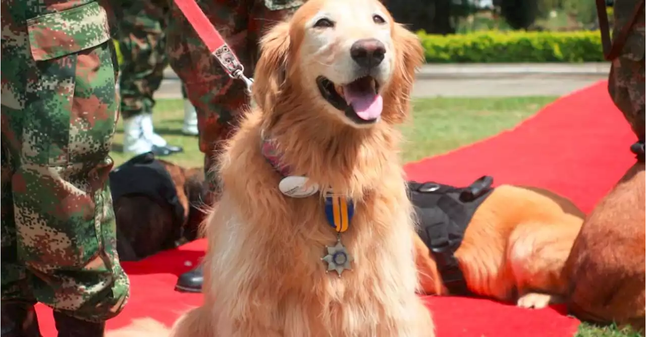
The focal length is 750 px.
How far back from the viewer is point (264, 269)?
8.96ft

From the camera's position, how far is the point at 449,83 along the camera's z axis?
16922 millimetres

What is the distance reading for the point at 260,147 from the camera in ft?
9.37

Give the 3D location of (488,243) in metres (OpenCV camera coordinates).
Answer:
(0.90, 0.41, 4.09)

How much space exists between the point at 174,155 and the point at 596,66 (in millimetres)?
15251

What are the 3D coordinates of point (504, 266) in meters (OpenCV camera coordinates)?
(0.97, 0.52, 4.01)

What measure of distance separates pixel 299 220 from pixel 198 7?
3.06 ft

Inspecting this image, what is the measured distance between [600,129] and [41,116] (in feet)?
21.8

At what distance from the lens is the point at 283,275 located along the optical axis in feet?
8.95

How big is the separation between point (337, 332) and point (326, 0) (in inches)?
49.3

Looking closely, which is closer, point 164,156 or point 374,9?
point 374,9

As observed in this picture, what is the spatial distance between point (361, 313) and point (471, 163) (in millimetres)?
4268

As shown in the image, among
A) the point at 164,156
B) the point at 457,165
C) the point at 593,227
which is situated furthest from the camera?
the point at 164,156

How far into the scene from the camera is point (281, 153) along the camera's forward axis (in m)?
2.83

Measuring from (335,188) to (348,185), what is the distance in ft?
0.18

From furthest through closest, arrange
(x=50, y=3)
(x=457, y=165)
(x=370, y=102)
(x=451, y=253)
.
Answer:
(x=457, y=165)
(x=451, y=253)
(x=370, y=102)
(x=50, y=3)

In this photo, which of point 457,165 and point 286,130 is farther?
point 457,165

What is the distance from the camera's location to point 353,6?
113 inches

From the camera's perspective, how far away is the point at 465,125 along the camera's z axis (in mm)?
10031

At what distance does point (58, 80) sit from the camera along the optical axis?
236 cm

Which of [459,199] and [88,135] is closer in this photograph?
[88,135]

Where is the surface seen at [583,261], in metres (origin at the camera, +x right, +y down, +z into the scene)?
(1.20, 0.43, 3.48)

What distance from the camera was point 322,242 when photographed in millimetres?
2758
